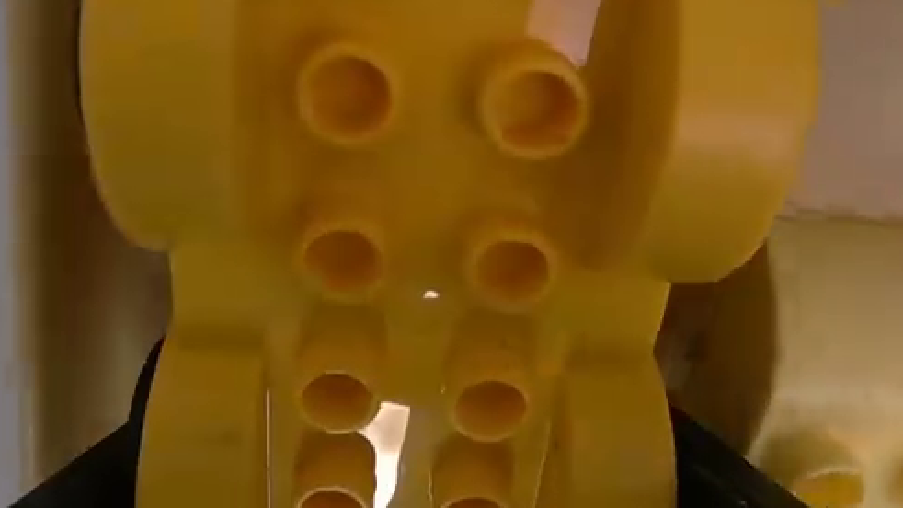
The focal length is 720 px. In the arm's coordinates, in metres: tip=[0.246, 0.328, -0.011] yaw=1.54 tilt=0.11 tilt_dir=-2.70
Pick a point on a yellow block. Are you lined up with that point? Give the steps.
Yellow block: pixel (434, 216)
Going straight down, the gripper lands at: (403, 451)
Error right in the image ~ 0.004 m
Error up in the image ~ 0.039 m
Image right, in the arm's axes = (cos(yaw), sin(yaw)) = (cos(1.54), sin(1.54)) = (0.031, 1.000)
Image up, in the arm's axes = (-sin(yaw), cos(yaw)) = (-1.000, 0.031)
Move = error right * image right + error up * image up = 0.004 * (0.031, 1.000) + 0.039 * (-1.000, 0.031) = (-0.039, 0.005) m
Goal = tip + move = (0.246, 0.328) + (-0.039, 0.005) = (0.207, 0.333) m
Distance to move = sqrt((-0.039)**2 + 0.005**2) = 0.039 m
Lined up (within 0.02 m)? 0.039 >= 0.02, so no
